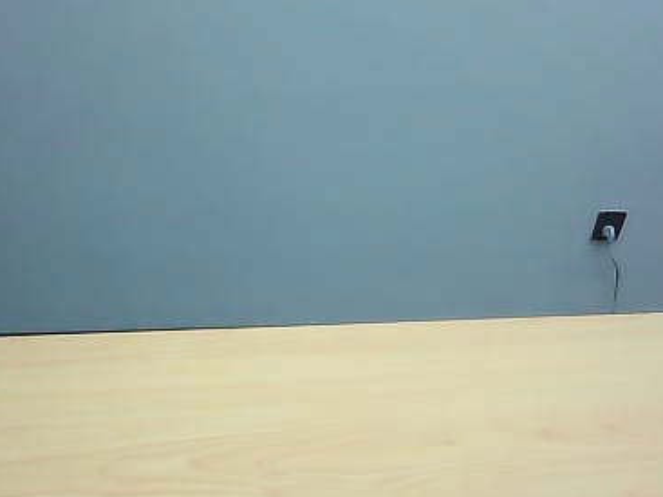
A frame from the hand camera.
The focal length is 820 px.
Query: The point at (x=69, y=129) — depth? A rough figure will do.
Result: 181 centimeters
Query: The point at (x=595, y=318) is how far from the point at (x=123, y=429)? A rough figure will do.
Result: 55 centimeters
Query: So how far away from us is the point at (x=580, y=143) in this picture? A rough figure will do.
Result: 225 centimeters
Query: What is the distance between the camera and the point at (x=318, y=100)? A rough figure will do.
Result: 196 centimeters
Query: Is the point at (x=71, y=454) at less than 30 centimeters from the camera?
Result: nope
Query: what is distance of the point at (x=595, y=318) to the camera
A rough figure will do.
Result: 92 centimeters
